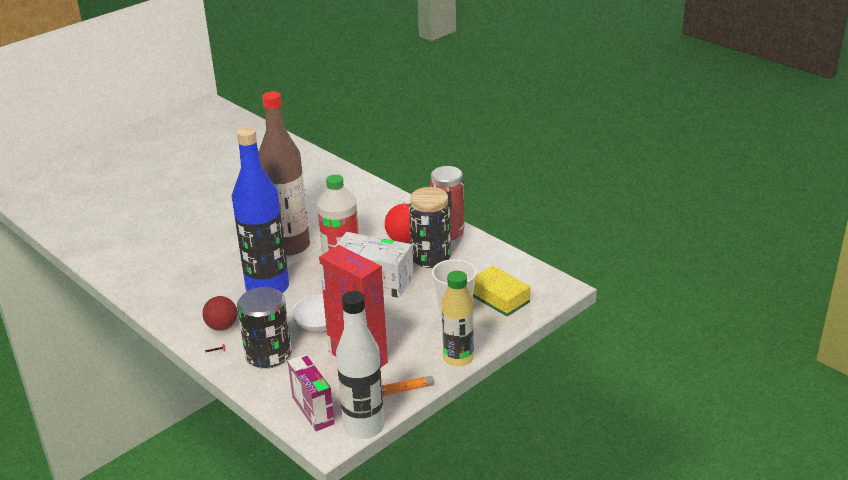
Q1. Along the viewing direction, how far away is point (695, 366)?
A1. 2.96 meters

Q2. How far is point (461, 273) from me, looking through this camera?
A2. 1.58 meters

Q3. Estimate the camera's range to the bottle at pixel (336, 213).
A3. 1.83 meters

Q4. Work out how far the box at pixel (311, 392) is from the camera's viewpoint.
A4. 1.49 meters

Q5. quick q: point (796, 206) farther from cam than point (633, 111)? (yes/no)
A5. no

Q6. Camera distance of point (445, 227)?
A6. 1.83 meters

Q7. Depth check: is point (399, 33) in front of point (541, 257) from the camera's point of view? (yes/no)
A7. no

Q8. Next, the distance between point (541, 257) and the box at pixel (311, 392).
A8. 2.02 meters

